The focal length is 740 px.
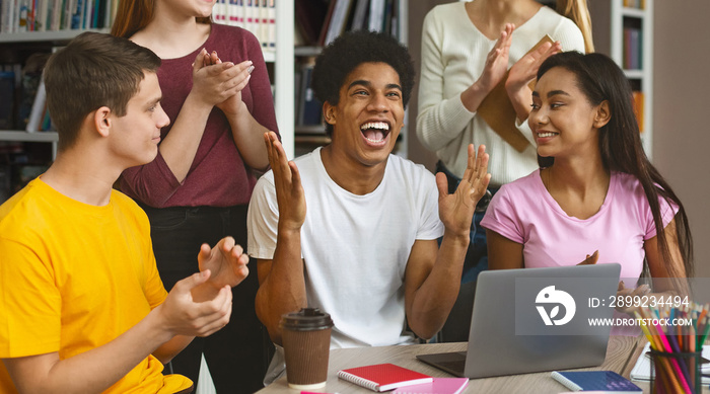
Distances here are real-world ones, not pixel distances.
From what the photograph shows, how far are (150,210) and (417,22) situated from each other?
93.1 inches

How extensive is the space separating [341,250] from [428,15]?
94 cm

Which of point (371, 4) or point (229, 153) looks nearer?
point (229, 153)

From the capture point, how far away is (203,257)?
1.30 metres

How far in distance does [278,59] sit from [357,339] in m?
1.03

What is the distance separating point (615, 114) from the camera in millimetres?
1969

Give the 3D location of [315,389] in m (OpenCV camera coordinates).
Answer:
(-0.07, 0.32, 1.24)

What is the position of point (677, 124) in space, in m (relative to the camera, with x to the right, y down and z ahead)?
(1.89, -0.43, 4.32)

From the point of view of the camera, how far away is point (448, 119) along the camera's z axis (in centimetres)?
220

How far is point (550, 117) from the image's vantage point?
1.97m

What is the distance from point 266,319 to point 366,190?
1.38 ft

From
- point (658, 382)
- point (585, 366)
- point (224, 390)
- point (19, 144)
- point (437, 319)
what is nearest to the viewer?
point (658, 382)

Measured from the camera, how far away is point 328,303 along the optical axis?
5.77 ft

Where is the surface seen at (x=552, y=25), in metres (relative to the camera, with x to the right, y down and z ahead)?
(0.60, -0.52, 2.24)

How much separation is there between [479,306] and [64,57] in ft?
3.02

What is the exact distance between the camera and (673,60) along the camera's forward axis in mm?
4328

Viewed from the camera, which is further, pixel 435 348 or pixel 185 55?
pixel 185 55

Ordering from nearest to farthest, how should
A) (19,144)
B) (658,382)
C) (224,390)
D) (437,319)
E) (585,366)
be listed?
(658,382), (585,366), (437,319), (224,390), (19,144)

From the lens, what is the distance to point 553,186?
1.98 m

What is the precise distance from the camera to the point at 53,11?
286cm

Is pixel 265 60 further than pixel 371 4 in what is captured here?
No

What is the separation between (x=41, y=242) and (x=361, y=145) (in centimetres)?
81

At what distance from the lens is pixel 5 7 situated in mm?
3004
